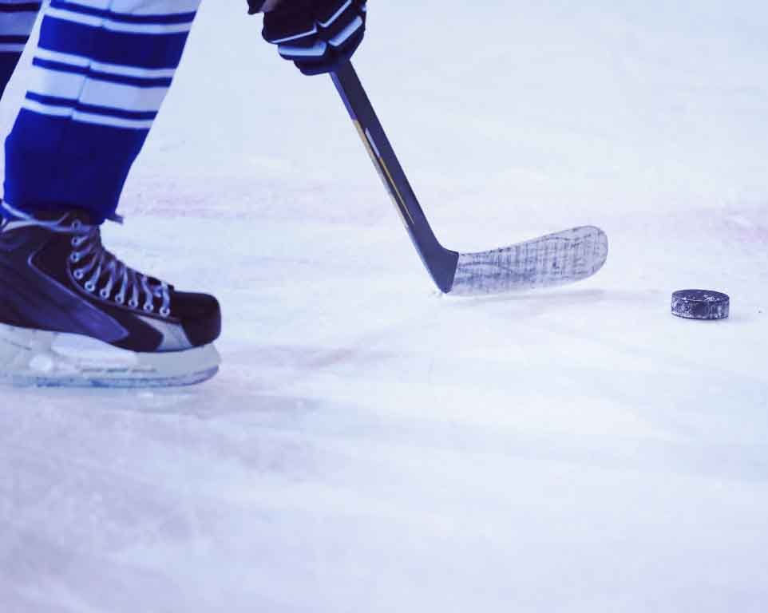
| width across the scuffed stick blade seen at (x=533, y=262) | 0.06 metres. |
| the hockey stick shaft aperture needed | 0.03 metres. |
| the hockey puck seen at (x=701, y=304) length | 0.08 metres. |
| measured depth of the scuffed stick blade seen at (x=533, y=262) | 2.28 metres. |
